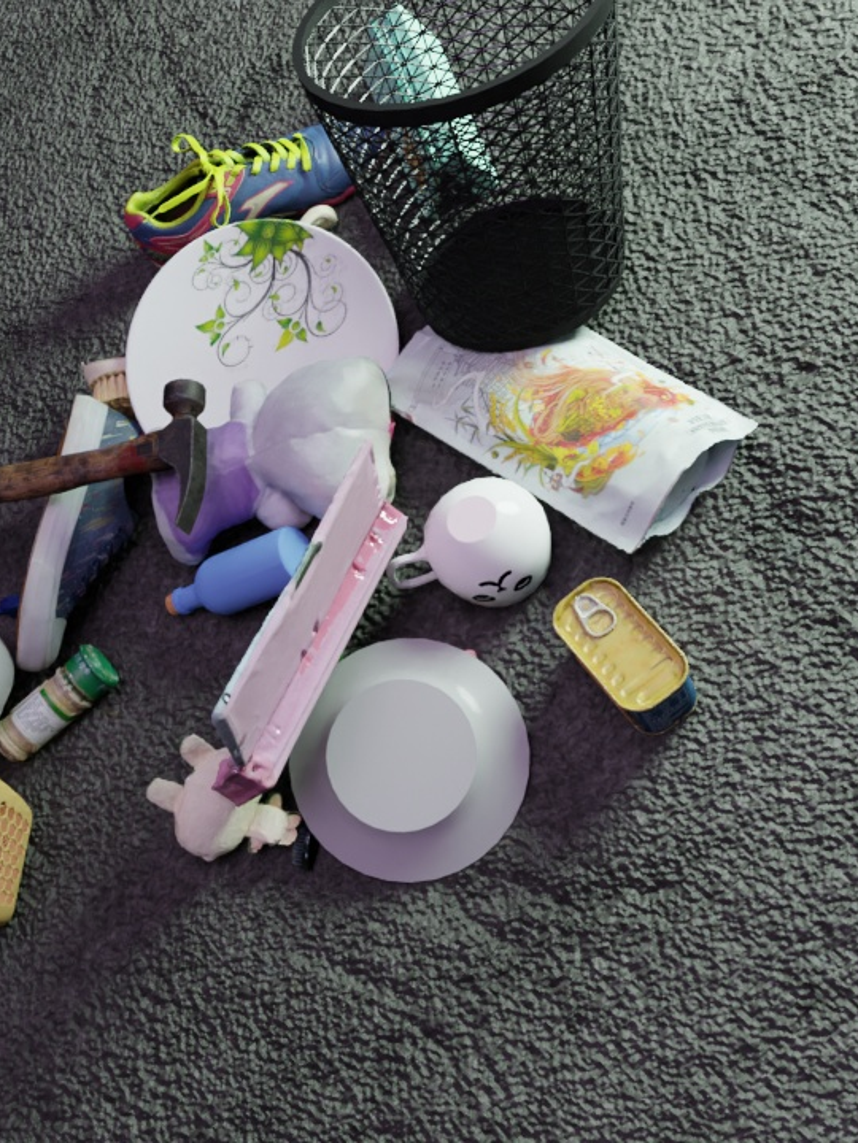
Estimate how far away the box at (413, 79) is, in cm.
124.0
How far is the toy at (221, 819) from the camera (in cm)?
107.3
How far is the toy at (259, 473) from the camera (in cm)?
114.0
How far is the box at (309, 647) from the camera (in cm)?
101.2
